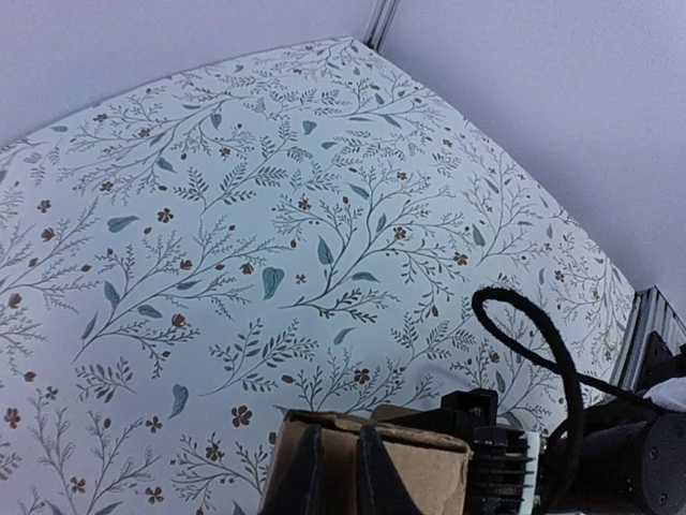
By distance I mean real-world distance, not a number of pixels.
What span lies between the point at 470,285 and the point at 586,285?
0.22 meters

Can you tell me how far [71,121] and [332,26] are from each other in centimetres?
47.8

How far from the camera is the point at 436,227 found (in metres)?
0.41

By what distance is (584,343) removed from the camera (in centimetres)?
37.7

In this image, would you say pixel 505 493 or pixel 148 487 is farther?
pixel 148 487

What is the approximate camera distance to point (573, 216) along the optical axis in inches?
22.19

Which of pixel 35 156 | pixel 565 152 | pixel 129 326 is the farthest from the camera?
pixel 565 152

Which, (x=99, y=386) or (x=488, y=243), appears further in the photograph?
(x=488, y=243)

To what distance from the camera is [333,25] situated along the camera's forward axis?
1.951 ft

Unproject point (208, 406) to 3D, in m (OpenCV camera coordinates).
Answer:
(-0.100, 0.117, 0.250)

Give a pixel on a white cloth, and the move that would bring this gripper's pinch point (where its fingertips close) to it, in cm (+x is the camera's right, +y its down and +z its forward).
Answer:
(268, 214), offset (-7.2, -9.1, 26.8)

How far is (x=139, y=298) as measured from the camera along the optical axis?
0.28 meters

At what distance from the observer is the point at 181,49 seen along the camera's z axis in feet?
1.42

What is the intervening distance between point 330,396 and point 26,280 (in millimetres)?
298

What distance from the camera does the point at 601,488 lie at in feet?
0.43

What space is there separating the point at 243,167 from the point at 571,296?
17.27 inches

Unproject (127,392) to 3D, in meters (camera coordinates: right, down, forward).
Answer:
(-0.165, 0.109, 0.237)

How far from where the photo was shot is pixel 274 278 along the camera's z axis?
0.32 metres
